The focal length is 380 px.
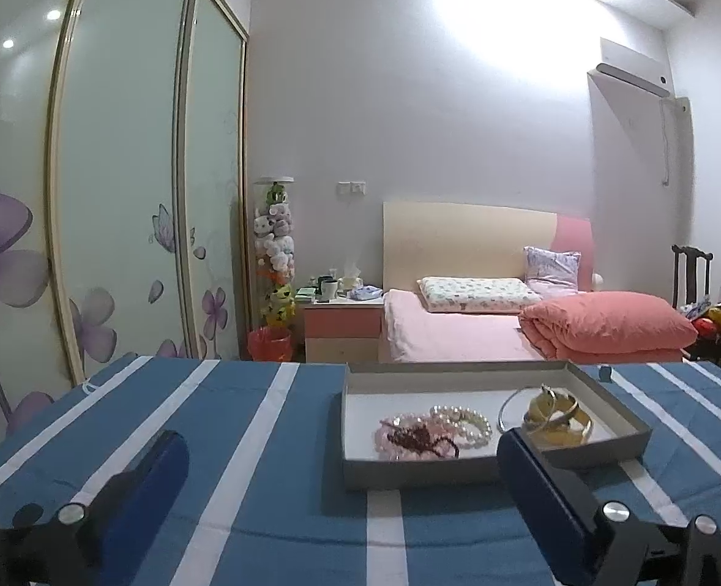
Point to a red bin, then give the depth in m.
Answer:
[270, 345], 2.020 m

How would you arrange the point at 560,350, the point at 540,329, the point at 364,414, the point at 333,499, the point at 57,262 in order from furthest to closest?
the point at 540,329 → the point at 560,350 → the point at 57,262 → the point at 364,414 → the point at 333,499

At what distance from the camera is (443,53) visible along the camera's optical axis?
2127 mm

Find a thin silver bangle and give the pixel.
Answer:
(514, 412)

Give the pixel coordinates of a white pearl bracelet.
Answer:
(465, 424)

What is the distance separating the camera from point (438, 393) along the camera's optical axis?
46.6 centimetres

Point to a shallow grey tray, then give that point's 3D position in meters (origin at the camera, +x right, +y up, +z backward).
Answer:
(407, 473), at (0.040, -0.146, -0.281)

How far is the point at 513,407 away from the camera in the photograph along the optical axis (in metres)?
0.424

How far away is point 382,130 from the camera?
2.243 meters

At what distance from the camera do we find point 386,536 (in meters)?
0.235

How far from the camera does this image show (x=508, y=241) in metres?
2.283

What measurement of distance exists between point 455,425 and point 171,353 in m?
1.395

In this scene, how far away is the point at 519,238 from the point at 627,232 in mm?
1008

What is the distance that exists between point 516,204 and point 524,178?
19.7 centimetres

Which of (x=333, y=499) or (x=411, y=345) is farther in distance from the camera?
(x=411, y=345)

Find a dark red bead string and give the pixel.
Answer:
(416, 441)

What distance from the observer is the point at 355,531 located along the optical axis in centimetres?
23.9

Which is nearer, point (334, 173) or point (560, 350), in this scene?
point (560, 350)

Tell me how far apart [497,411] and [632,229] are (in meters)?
2.775

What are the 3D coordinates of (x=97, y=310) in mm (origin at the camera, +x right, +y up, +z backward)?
(-798, -35, -942)

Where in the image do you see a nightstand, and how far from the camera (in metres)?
(343, 329), 2.110 metres

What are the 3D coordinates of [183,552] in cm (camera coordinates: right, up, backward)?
(-12.7, -18.3, -20.0)

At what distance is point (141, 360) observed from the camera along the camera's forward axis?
553 mm
